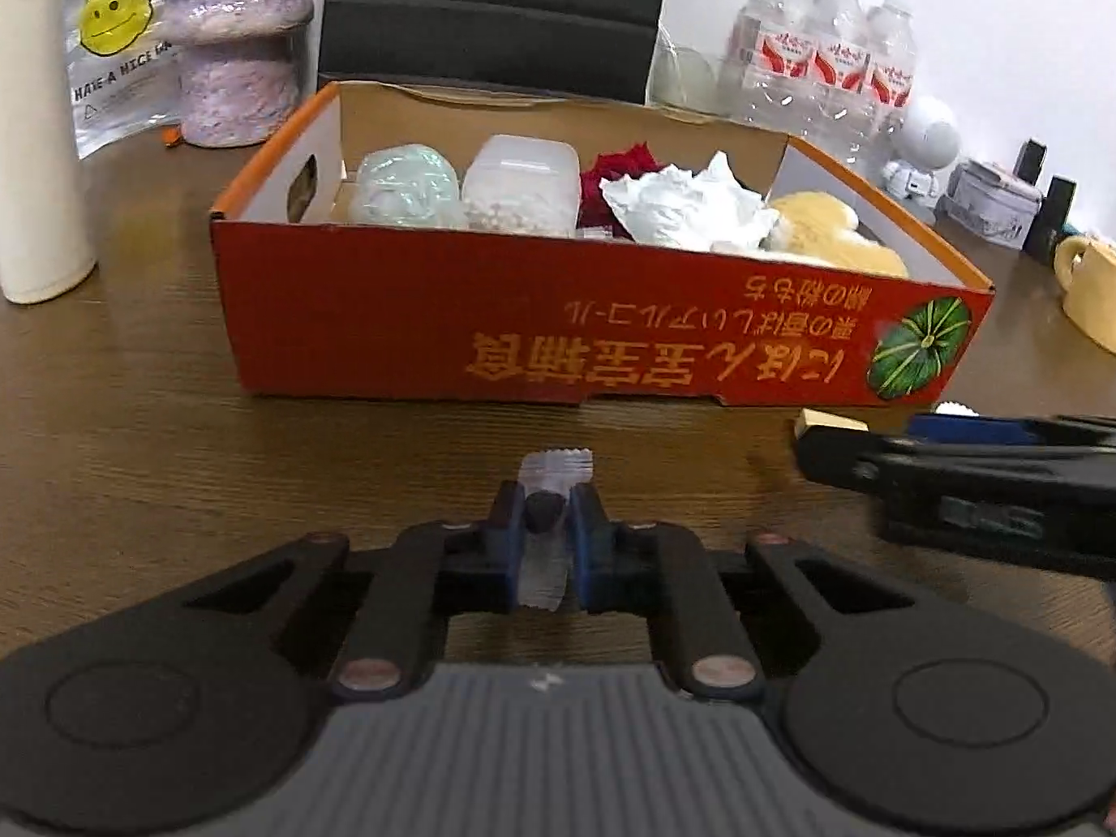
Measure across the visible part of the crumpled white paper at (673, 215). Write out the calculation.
True span ≈ 7.0 cm
Endpoints: (624, 228), (759, 194)
Span in the image = √((759 − 624)² + (228 − 194)²) = 139 px
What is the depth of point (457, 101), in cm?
35.9
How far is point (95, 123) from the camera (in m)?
0.42
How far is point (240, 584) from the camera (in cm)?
7.6
